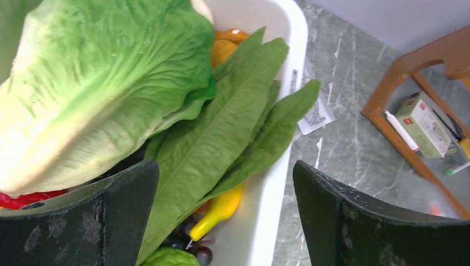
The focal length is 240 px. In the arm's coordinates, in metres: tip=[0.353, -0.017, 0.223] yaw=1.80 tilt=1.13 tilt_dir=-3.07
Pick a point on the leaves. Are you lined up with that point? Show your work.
Leaves: at (221, 138)
Going straight down, the gripper lands at: (207, 167)
Gap right in the image ≈ 0.011 m
Gap up in the image ≈ 0.023 m
Image right, in the arm's axes = (cos(yaw), sin(yaw)) = (cos(1.80), sin(1.80)) = (-0.227, 0.974)
Image up, in the arm's axes = (-sin(yaw), cos(yaw)) = (-0.974, -0.227)
Move = gap right * image right + gap up * image up = 0.011 * (-0.227, 0.974) + 0.023 * (-0.974, -0.227) = (-0.025, 0.005) m
Goal = tip + move = (0.353, -0.017) + (-0.025, 0.005) = (0.328, -0.012) m
Length of the move = sqrt((-0.025)^2 + 0.005^2) = 0.025 m
Lined up (within 0.02 m)? 0.025 >= 0.02, so no
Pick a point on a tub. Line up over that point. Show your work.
Tub: at (294, 27)
Going straight down, the gripper lands at: (207, 167)
Gap right in the image ≈ 0.098 m
Gap up in the image ≈ 0.164 m
Image right, in the arm's axes = (cos(yaw), sin(yaw)) = (cos(1.80), sin(1.80)) = (-0.227, 0.974)
Image up, in the arm's axes = (-sin(yaw), cos(yaw)) = (-0.974, -0.227)
Move = gap right * image right + gap up * image up = 0.098 * (-0.227, 0.974) + 0.164 * (-0.974, -0.227) = (-0.182, 0.058) m
Goal = tip + move = (0.353, -0.017) + (-0.182, 0.058) = (0.171, 0.041) m
Length of the move = sqrt((-0.182)^2 + 0.058^2) = 0.191 m
Lined up before moving (within 0.02 m)? 0.191 >= 0.02, so no
